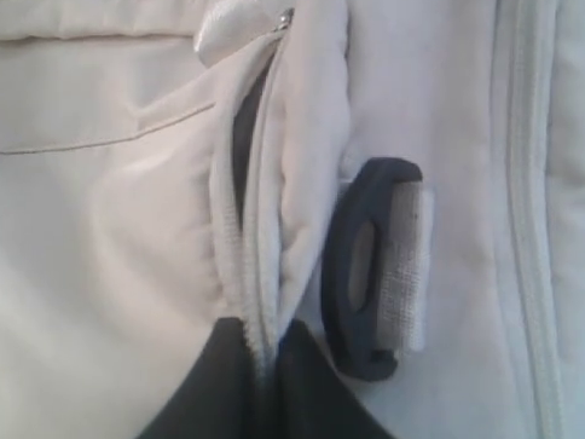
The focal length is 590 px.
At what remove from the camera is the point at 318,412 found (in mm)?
83

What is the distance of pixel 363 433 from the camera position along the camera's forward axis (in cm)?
7.9

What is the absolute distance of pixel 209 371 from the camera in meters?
0.09

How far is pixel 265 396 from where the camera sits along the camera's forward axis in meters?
0.11

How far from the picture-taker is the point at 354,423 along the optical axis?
8.2 cm

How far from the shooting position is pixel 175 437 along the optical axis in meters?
0.08

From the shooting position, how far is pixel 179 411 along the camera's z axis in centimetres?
8.4
